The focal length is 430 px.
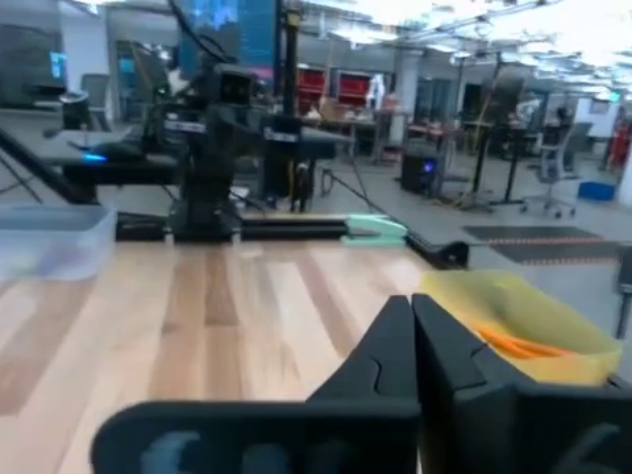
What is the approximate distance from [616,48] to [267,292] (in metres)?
5.20

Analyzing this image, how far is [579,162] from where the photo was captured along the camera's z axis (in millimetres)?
4497

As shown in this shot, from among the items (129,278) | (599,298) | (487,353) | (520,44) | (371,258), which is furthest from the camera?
(520,44)

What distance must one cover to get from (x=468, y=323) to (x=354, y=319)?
0.14 metres

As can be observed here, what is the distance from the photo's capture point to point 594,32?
411.2cm

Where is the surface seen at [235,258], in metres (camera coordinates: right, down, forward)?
(-0.120, 0.033, 0.662)

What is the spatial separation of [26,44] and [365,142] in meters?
3.09

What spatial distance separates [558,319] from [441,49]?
4499 millimetres

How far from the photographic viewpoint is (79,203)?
68.7 centimetres

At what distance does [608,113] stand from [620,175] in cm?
72.9

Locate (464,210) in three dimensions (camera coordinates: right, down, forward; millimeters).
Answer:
(1498, -272, 4213)

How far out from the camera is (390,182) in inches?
191.46

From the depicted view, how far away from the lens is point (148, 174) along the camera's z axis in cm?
103.5

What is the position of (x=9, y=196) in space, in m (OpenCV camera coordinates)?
(-0.441, -0.058, 0.657)

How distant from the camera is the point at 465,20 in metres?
4.22

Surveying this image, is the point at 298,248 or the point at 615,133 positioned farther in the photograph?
the point at 615,133

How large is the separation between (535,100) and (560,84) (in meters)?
0.30

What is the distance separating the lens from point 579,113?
434.6 cm

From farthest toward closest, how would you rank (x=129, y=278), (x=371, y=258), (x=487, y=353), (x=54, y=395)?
1. (x=371, y=258)
2. (x=129, y=278)
3. (x=54, y=395)
4. (x=487, y=353)

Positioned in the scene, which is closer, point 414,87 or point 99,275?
point 99,275

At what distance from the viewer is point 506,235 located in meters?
3.58

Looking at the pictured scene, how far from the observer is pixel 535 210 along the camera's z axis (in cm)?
444.2
